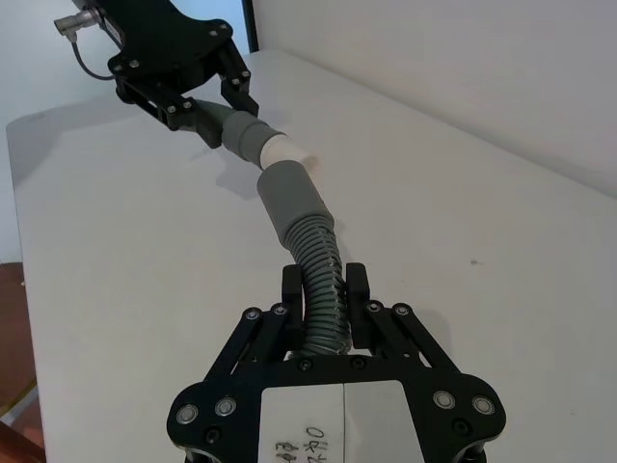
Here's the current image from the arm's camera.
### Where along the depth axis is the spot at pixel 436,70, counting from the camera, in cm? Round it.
Approximately 47 cm

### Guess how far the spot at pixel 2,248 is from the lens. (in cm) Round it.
Approximately 86 cm

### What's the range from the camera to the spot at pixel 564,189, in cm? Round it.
Approximately 36 cm

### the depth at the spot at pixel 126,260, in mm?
Approximately 339 mm

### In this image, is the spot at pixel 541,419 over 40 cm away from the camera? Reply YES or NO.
NO

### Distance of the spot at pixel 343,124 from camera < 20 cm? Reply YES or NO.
NO

